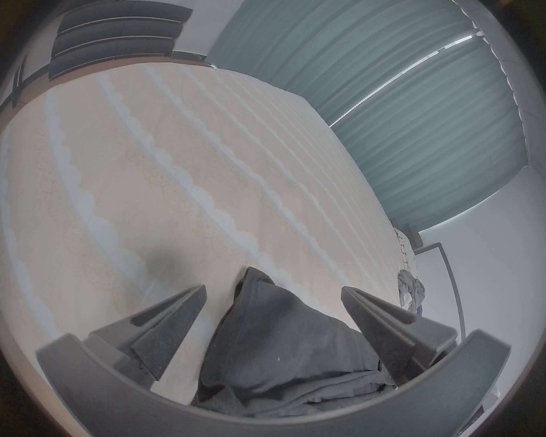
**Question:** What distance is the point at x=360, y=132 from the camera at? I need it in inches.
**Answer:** The estimated depth of the point at x=360, y=132 from the camera is 43.1 in.

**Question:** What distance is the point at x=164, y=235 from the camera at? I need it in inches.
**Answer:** The estimated depth of the point at x=164, y=235 from the camera is 3.7 in.

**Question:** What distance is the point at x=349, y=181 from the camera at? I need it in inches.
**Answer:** The estimated depth of the point at x=349, y=181 from the camera is 21.9 in.

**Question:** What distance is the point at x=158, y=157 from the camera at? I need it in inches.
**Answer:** The estimated depth of the point at x=158, y=157 from the camera is 4.3 in.

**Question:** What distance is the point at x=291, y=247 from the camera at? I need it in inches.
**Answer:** The estimated depth of the point at x=291, y=247 from the camera is 6.9 in.

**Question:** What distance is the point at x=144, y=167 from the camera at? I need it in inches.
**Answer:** The estimated depth of the point at x=144, y=167 from the camera is 3.8 in.

